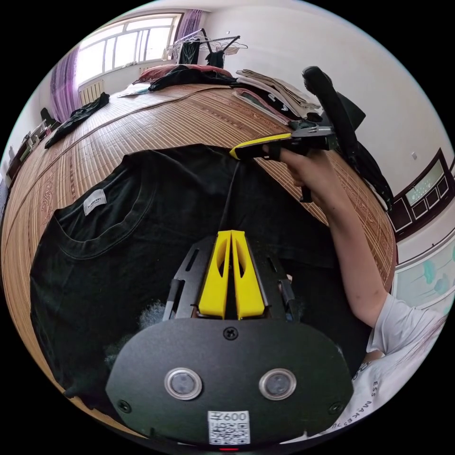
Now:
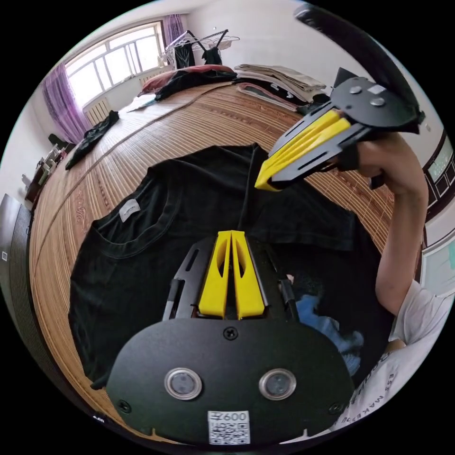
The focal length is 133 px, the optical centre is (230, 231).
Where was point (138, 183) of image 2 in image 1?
[109, 171]
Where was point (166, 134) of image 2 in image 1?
[151, 124]
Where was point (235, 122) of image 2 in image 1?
[225, 124]
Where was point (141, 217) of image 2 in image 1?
[106, 212]
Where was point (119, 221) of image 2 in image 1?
[81, 213]
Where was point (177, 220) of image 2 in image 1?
[147, 221]
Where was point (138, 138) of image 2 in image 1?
[121, 124]
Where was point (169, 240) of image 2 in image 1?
[135, 244]
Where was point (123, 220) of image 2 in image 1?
[86, 213]
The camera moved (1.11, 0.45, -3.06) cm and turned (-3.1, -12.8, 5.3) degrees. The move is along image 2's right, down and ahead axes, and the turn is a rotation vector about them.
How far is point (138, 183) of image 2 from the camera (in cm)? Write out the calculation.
In image 1: (109, 171)
Lens distortion: too large to triangulate
Depth ≈ 29.2 cm
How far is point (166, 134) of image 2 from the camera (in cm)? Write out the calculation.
In image 1: (151, 124)
Lens distortion: too large to triangulate
Depth ≈ 36.8 cm
